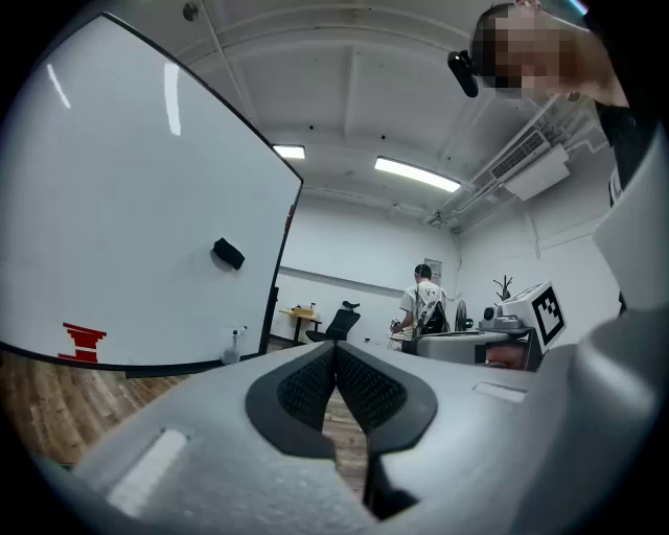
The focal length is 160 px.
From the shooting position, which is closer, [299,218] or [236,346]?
[236,346]

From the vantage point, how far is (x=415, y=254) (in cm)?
316.8

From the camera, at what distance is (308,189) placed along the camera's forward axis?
3.19 meters

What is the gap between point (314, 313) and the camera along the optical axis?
2718 mm

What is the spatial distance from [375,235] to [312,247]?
1353mm

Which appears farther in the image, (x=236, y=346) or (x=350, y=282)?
(x=350, y=282)

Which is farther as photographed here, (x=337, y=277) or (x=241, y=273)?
(x=337, y=277)

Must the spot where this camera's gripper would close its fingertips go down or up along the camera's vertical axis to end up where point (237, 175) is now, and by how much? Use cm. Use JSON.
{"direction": "up", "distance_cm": 38.5}

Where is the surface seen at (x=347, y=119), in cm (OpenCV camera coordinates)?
(19.2, -204.4, 174.5)

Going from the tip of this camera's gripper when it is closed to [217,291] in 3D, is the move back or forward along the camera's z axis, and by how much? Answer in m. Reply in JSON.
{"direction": "forward", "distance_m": 0.364}

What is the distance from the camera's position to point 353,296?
10.013 feet

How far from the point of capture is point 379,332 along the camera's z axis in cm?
293.2

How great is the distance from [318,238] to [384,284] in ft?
5.38

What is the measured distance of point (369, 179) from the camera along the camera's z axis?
111.23 inches

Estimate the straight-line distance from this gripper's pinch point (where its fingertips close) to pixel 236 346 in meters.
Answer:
0.59

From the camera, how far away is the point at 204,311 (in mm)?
431

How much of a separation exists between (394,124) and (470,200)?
6.314 feet

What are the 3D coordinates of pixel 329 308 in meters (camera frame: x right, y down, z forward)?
(-0.081, 0.859, 3.017)

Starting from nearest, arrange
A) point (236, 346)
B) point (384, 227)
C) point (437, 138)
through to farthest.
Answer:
point (236, 346), point (437, 138), point (384, 227)

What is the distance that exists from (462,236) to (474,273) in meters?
1.00

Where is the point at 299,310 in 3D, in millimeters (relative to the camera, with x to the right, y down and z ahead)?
(-612, 818, 2709)

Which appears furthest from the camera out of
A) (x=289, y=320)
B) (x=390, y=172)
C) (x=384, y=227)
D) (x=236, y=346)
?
(x=384, y=227)

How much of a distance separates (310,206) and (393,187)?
70.13 inches

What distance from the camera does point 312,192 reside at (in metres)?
3.27

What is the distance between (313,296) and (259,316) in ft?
8.03

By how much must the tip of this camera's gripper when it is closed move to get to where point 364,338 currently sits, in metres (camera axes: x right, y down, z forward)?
(0.591, 1.392, 2.809)

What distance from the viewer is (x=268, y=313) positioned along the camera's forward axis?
68.1 cm
